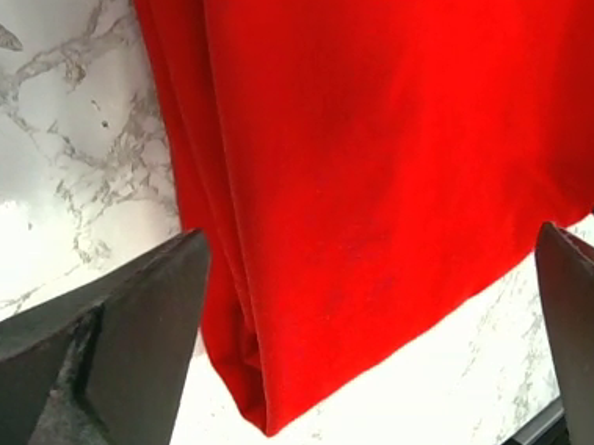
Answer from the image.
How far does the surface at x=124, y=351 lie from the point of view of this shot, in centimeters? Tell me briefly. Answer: Roughly 10.6 cm.
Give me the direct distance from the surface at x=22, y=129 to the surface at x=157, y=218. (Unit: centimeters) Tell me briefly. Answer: Looks like 4.8 cm.
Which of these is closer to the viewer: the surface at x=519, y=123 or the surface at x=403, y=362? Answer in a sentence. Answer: Pretty sure it's the surface at x=519, y=123.
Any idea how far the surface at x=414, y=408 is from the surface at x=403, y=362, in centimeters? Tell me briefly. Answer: Roughly 4.7 cm in a straight line.
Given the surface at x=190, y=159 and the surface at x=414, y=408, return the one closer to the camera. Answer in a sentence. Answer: That would be the surface at x=190, y=159.
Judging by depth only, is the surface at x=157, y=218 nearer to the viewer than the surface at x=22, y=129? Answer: no
